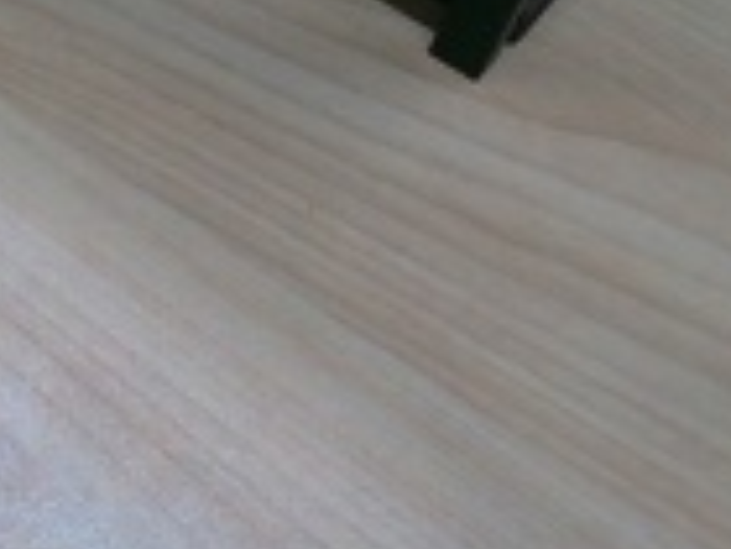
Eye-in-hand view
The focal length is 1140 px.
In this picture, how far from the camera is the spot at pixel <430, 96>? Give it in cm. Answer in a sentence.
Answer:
The spot at pixel <430, 96> is at a depth of 30.8 cm.
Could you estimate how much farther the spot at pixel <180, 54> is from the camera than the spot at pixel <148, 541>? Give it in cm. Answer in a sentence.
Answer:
The difference in camera distance, the spot at pixel <180, 54> minus the spot at pixel <148, 541>, is 9.0 cm.
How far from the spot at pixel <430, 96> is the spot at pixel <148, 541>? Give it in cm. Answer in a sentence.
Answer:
The Euclidean distance from the spot at pixel <148, 541> to the spot at pixel <430, 96> measures 15.6 cm.
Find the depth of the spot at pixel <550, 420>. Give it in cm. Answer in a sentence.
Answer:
The estimated depth of the spot at pixel <550, 420> from the camera is 24.7 cm.
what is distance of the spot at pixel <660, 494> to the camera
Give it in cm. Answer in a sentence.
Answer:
Relative to the camera, the spot at pixel <660, 494> sits at a depth of 24.5 cm.
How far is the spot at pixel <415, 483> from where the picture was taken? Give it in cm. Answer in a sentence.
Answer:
Seen from the camera, the spot at pixel <415, 483> lies at a depth of 22.5 cm.
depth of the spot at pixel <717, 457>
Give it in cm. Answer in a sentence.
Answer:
The estimated depth of the spot at pixel <717, 457> from the camera is 25.7 cm.
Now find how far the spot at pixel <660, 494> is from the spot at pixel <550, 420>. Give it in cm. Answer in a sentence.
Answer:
The 3D distance between the spot at pixel <550, 420> and the spot at pixel <660, 494> comes to 2.6 cm.
